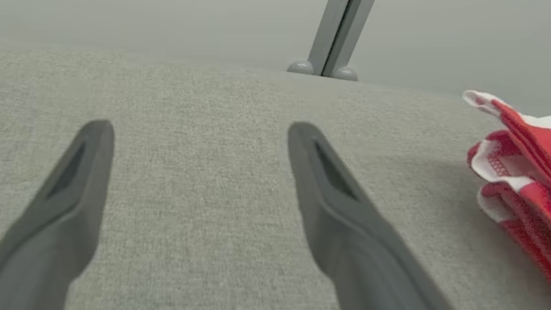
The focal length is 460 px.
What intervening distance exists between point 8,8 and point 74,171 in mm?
617

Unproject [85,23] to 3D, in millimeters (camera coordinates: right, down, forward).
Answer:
(-263, -182, 600)

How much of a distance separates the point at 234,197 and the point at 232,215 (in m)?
0.013

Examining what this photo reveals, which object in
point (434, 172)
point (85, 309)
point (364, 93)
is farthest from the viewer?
point (364, 93)

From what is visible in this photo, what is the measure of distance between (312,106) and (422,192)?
0.098 metres

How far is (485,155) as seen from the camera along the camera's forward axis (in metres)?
0.249

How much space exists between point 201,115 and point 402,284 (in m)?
0.225

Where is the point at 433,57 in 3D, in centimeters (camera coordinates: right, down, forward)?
(24.0, -15.1, 72.9)

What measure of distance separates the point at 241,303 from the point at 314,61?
547 mm

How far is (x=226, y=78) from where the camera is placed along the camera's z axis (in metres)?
0.339

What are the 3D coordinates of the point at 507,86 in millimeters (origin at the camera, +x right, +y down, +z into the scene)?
(370, -113, 781)

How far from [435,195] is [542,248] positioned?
0.059 meters

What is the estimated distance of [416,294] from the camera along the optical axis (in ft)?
0.238

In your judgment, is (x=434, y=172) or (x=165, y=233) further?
(x=434, y=172)

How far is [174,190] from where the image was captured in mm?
223

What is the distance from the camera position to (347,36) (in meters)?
0.685

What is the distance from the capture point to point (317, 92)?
35.8cm

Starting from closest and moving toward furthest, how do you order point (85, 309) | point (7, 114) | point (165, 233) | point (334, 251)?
point (334, 251) → point (85, 309) → point (165, 233) → point (7, 114)

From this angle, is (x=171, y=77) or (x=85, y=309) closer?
(x=85, y=309)

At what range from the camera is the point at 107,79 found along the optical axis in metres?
0.296

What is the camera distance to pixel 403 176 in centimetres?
28.2

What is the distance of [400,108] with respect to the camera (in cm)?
36.2

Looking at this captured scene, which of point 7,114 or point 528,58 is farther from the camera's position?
point 528,58
